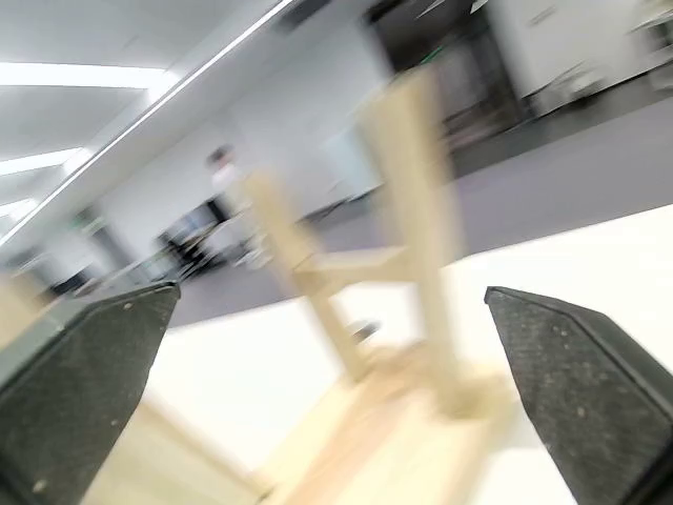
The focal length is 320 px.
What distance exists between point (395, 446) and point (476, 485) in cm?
5.9

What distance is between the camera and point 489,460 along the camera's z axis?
195mm

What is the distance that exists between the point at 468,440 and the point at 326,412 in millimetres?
138

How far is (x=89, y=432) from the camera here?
0.197ft

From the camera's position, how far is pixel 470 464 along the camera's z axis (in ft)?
0.64

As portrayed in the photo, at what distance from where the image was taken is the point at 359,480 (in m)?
0.22

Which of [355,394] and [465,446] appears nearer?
[465,446]

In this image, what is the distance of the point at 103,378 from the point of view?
0.210 feet

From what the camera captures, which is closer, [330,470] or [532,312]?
[532,312]

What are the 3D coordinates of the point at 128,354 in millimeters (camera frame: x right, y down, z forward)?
(-47, 19, 73)

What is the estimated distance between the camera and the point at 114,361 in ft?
0.22

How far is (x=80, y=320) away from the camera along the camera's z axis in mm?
59

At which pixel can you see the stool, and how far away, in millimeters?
(390, 263), 203 millimeters

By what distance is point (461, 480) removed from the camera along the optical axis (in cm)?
19.0

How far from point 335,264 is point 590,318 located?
199mm

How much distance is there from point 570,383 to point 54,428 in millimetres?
94

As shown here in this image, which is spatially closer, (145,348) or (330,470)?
(145,348)

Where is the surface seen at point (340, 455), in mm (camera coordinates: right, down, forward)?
(4, 142, 247)
